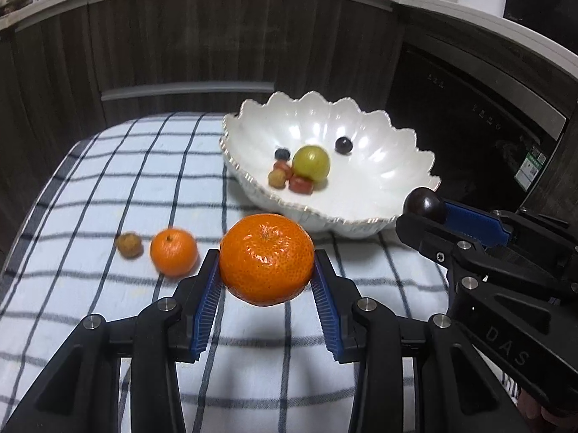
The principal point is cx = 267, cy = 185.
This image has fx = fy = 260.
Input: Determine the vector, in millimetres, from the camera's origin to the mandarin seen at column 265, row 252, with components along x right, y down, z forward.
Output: (0, 25, 102)
